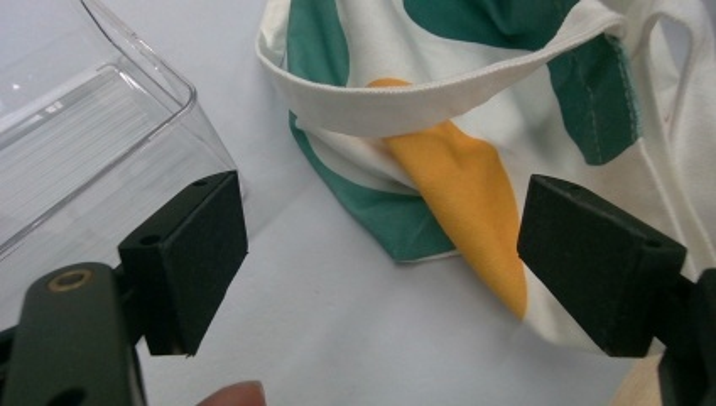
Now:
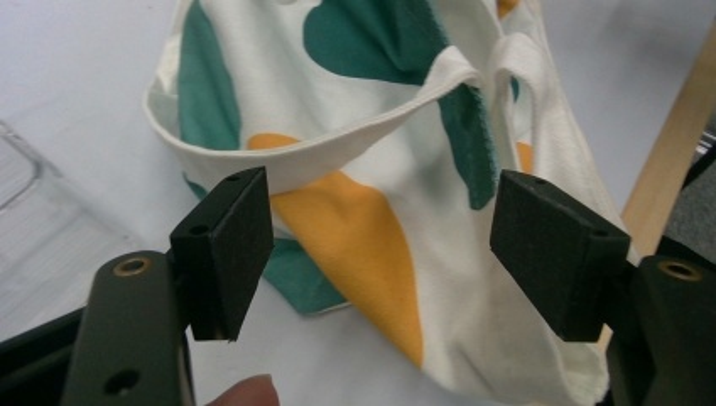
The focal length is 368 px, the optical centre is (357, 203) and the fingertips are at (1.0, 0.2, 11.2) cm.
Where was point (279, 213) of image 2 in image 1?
[392, 156]
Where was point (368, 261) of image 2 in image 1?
[480, 208]
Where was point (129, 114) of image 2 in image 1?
[232, 68]
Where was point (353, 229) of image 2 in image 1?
[468, 175]
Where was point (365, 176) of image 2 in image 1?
[474, 130]
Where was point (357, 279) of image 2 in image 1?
[468, 224]
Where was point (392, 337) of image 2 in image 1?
[499, 284]
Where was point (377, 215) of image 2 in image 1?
[488, 166]
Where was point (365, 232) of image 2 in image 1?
[478, 180]
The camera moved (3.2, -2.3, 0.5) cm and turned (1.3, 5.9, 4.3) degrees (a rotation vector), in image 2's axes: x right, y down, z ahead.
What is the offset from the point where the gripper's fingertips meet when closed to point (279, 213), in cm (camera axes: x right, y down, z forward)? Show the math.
In image 1: (392, 156)
Lens distortion: small
With the camera's turn undone = (392, 156) rotated by (-1.3, -5.9, -4.3) degrees = (351, 164)
Parallax in x = 351 - 279 = 72 px
Pixels from centre = 351 - 357 = -6 px
Depth = (focal length * move right - pixels from centre * move ahead) / parallax = (368 * 3.2 - (-6) * 0.5) / 72 = (1177.6 - (-3)) / 72 = 1180.6 / 72 = 16.4 cm
Right of the camera = (x - centre x) * depth / focal length = (279 - 357) * 16.4 / 368 = -3.5 cm
Down from the camera = (y - centre y) * depth / focal length = (213 - 203) * 16.4 / 368 = 0.4 cm
Offset = (right, down, depth) - fingertips = (-3.5, 0.4, 16.4) - (1.0, 0.2, 11.2) = (-4.5, 0.2, 5.2) cm
Between the fingers? no
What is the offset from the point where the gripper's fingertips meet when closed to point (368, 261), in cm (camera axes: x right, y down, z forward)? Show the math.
In image 1: (480, 208)
Lens distortion: small
With the camera's turn undone = (480, 208) rotated by (-1.3, -5.9, -4.3) degrees = (440, 209)
Parallax in x = 440 - 368 = 72 px
Pixels from centre = 440 - 357 = 83 px
Depth = (focal length * move right - pixels from centre * move ahead) / parallax = (368 * 3.2 - 83 * 0.5) / 72 = (1177.6 - 41.5) / 72 = 1136.1 / 72 = 15.8 cm
Right of the camera = (x - centre x) * depth / focal length = (368 - 357) * 15.8 / 368 = 0.5 cm
Down from the camera = (y - centre y) * depth / focal length = (261 - 203) * 15.8 / 368 = 2.5 cm
Offset = (right, down, depth) - fingertips = (0.5, 2.5, 15.8) - (1.0, 0.2, 11.2) = (-0.5, 2.3, 4.6) cm
Between the fingers? no
